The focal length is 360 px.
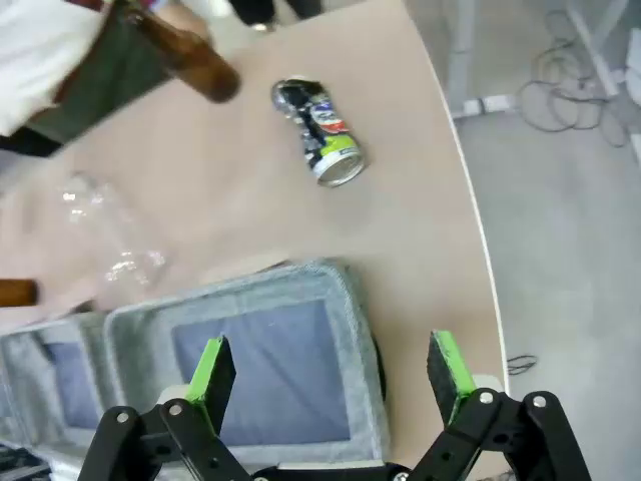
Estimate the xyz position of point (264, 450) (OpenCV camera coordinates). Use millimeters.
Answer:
(-67, 241, 382)

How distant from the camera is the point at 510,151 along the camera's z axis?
1.106 m

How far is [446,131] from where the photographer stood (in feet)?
1.197

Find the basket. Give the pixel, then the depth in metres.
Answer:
[351,301], 0.293 metres

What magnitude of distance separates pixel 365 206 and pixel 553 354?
1.055 m

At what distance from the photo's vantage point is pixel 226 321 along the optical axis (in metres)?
0.405

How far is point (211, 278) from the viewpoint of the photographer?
1.408ft

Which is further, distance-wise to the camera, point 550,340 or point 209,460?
point 550,340

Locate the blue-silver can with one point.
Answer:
(322, 129)

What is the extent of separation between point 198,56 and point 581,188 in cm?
124.3

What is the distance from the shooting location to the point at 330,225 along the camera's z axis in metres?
0.392

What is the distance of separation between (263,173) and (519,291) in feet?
3.277

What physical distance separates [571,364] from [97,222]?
138.6 centimetres

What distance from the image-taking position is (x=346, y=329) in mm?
365

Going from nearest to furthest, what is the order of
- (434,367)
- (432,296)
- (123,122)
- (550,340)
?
(434,367) < (432,296) < (123,122) < (550,340)

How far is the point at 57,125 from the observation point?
54.4 cm

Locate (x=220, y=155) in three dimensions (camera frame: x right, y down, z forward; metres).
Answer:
(-0.128, -0.117, 0.440)

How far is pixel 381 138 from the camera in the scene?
1.258 ft

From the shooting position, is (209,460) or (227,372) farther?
(227,372)
